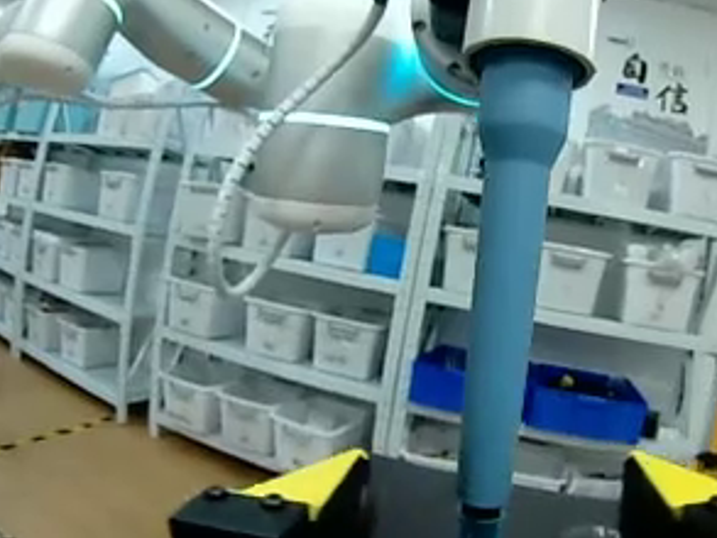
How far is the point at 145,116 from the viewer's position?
8.048 ft

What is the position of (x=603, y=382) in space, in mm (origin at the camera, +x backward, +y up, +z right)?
(-1976, -492, 1019)

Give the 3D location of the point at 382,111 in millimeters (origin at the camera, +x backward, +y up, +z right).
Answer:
(-365, 114, 14)

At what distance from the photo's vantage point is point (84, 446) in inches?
79.89

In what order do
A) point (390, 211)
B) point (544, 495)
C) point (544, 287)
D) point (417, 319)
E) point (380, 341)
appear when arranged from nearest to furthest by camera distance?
point (544, 495) → point (544, 287) → point (417, 319) → point (380, 341) → point (390, 211)

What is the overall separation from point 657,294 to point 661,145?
0.907 metres

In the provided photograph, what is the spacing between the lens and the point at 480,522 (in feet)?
0.273

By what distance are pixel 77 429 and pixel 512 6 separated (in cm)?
267.2

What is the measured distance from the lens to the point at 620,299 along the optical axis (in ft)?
5.419

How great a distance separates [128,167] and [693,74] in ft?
10.622

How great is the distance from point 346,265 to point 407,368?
0.478 meters

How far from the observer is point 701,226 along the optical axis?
150.2 cm

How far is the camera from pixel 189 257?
2811mm

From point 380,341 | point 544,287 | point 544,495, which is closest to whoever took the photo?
point 544,495

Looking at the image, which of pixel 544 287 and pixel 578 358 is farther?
pixel 578 358

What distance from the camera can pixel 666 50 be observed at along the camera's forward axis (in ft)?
6.675

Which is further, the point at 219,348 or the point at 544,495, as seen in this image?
the point at 219,348

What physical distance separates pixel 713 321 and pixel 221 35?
79.88 inches

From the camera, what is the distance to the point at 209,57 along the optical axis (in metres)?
0.574

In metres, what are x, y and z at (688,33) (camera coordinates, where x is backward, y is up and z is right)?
(-1.990, 1.218, 1.564)

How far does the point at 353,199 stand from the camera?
1.174 feet

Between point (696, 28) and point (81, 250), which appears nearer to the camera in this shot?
point (696, 28)

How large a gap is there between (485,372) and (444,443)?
2.091m
